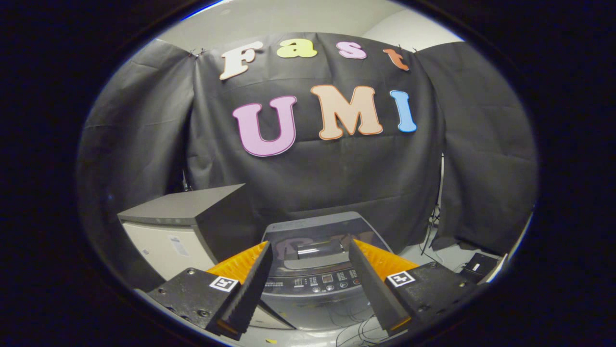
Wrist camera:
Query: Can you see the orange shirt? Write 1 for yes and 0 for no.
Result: 0
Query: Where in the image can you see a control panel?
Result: column 320, row 282
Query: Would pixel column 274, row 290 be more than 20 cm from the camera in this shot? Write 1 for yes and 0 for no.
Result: 1
